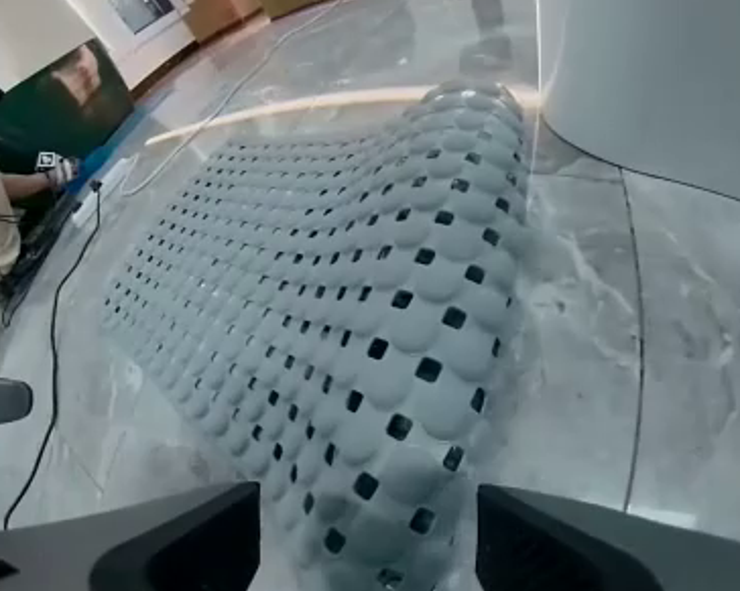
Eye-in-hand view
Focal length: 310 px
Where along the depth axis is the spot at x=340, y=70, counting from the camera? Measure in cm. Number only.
52.2

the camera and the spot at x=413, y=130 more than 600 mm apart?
no

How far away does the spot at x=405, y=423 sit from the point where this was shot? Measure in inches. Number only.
4.7

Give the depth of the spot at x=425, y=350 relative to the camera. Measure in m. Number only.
0.133

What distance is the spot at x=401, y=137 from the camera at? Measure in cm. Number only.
25.2

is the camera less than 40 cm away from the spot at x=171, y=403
yes

